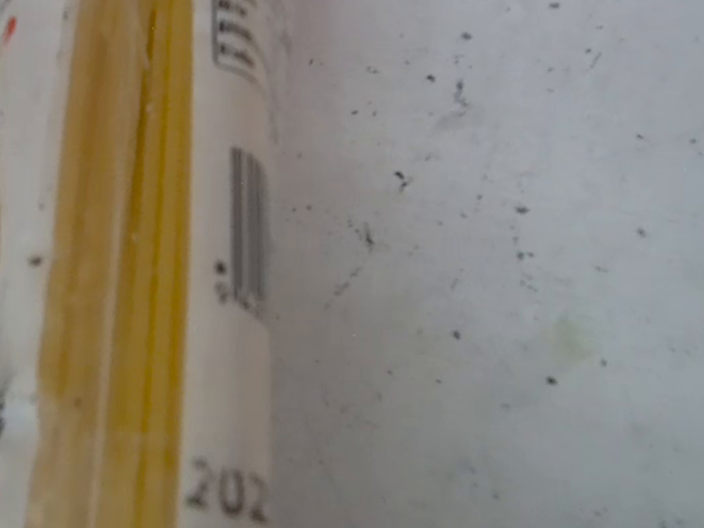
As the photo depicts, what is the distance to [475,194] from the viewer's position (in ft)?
0.59

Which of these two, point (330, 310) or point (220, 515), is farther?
point (330, 310)

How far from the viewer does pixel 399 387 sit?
165mm

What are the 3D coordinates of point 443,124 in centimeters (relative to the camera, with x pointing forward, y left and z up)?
(18.3, -2.0, 3.2)

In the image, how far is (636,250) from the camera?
0.18 m

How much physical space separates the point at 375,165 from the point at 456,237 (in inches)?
0.95

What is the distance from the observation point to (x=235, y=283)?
0.07 metres

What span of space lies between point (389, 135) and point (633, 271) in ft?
0.19

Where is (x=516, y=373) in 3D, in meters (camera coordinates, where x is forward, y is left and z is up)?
(0.171, -0.032, -0.022)

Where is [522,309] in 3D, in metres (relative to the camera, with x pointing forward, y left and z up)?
(0.175, -0.034, -0.009)

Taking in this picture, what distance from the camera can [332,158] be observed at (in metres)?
0.17

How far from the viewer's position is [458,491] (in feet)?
0.53

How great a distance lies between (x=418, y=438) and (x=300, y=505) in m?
0.03

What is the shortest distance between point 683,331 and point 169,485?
0.477 feet

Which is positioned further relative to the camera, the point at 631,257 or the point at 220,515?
the point at 631,257

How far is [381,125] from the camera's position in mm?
180

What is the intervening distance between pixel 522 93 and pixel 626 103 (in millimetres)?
23

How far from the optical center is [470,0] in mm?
193

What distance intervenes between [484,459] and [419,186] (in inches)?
2.30

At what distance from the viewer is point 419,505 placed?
159mm
